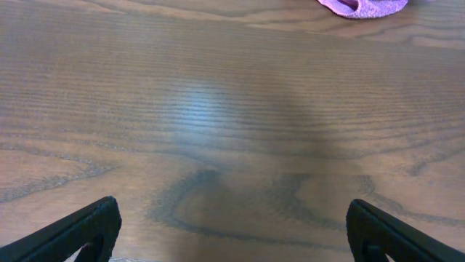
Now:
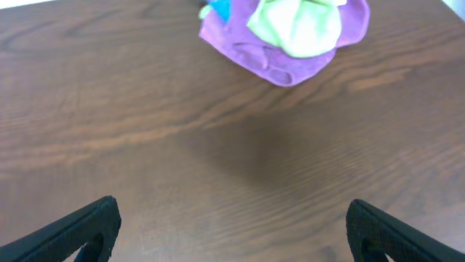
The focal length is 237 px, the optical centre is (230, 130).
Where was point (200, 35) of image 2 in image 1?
out of view
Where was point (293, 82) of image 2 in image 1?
[357, 13]
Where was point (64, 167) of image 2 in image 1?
[82, 12]
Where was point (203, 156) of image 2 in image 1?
[242, 49]
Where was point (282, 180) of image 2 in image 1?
[325, 97]
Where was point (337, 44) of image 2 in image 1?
out of view
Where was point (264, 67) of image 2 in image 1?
out of view
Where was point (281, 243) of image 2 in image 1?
[312, 155]
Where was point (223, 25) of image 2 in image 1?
out of view
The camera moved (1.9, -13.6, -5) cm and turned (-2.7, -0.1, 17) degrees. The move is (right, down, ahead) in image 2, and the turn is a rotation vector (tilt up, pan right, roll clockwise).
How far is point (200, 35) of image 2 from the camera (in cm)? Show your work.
Match in image 1: out of view, so can't triangulate
Depth: about 39.8 cm
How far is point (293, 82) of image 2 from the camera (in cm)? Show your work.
Match in image 1: (357, 13)
Lens distortion: small
Corrected for the turn = (357, 13) rotated by (2.7, 0.1, -17) degrees = (319, -35)
Shift in y = -35 - 82 = -117 px
Pixels from centre = -35 - 130 = -165 px
Depth = (focal length * move down - pixels from centre * move ahead) / shift = (237 * (-13.6) - (-165) * (-5)) / (-117) = (-3223.2 - 825) / (-117) = -4048.2 / (-117) = 34.6 cm
